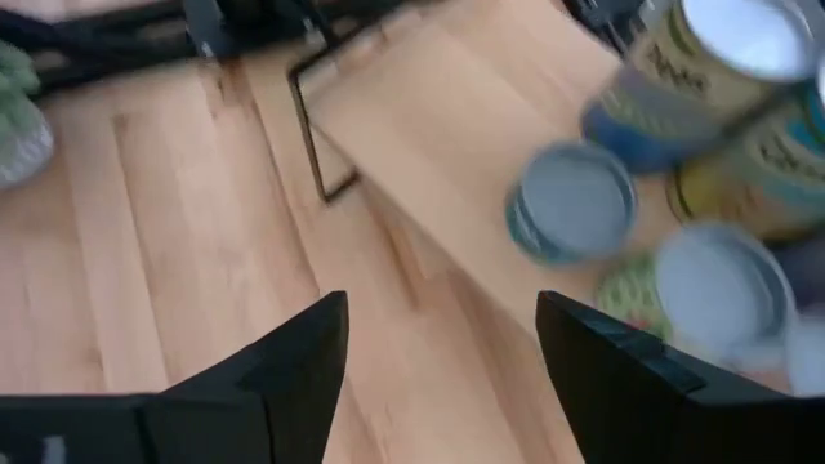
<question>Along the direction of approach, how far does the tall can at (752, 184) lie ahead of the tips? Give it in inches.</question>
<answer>4.3</answer>
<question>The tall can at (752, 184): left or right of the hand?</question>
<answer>right</answer>
